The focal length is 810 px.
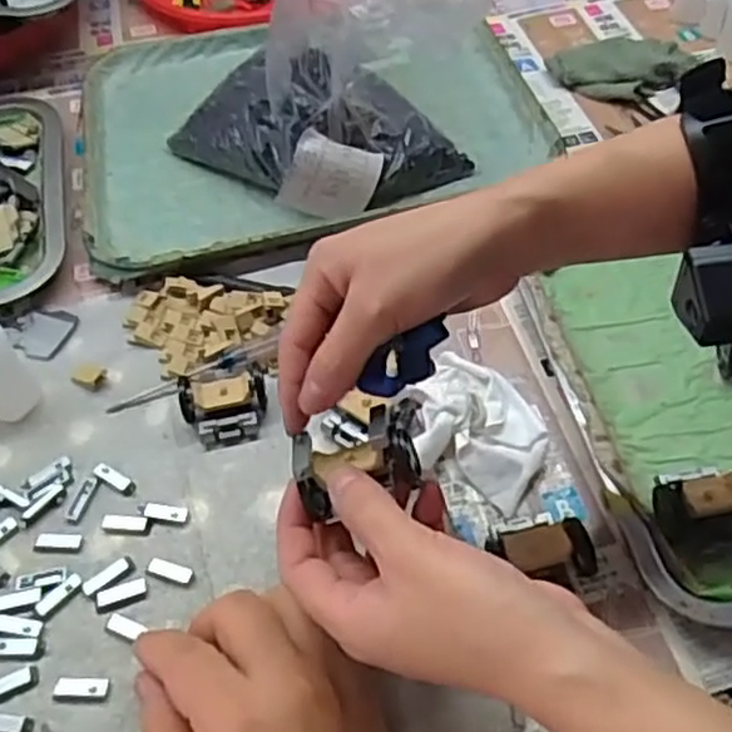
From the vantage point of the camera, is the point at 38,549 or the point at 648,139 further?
the point at 38,549

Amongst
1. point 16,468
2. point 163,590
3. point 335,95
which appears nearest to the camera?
point 163,590

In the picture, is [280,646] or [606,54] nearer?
[280,646]

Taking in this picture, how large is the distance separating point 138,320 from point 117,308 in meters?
0.027

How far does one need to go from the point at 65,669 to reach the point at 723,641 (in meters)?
0.304

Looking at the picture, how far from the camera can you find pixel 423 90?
2.117ft

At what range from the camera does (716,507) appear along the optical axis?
1.331 ft

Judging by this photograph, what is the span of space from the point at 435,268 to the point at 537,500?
0.582ft

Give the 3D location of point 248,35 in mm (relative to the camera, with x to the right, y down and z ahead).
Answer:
(-104, -294, 692)

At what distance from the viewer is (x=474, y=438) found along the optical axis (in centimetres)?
45.3

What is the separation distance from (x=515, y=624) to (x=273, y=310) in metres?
0.286

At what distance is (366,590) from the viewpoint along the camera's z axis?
307 mm

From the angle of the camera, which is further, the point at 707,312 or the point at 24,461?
the point at 24,461

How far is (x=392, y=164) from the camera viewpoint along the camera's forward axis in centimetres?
55.3

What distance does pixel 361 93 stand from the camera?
0.593 metres

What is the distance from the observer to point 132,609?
0.417m

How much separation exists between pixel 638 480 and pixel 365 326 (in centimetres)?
20.2

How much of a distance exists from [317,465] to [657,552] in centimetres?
17.2

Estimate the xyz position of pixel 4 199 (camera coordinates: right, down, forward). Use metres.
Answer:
(-0.252, -0.118, 0.565)

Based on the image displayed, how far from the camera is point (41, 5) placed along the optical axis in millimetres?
632

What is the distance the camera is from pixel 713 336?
29.5 cm

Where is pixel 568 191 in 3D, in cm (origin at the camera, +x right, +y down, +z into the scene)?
(7.7, -6.7, 30.1)

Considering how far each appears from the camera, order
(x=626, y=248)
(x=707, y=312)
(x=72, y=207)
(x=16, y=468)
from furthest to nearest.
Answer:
(x=72, y=207), (x=16, y=468), (x=626, y=248), (x=707, y=312)
